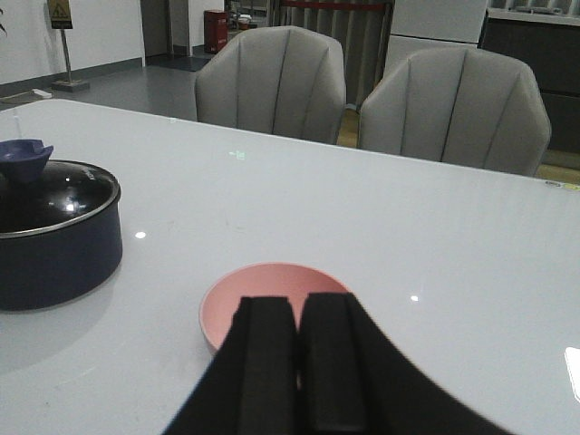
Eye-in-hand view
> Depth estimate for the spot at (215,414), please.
7.3 cm
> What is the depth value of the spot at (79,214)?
43.1 cm
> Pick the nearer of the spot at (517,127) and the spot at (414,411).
the spot at (414,411)
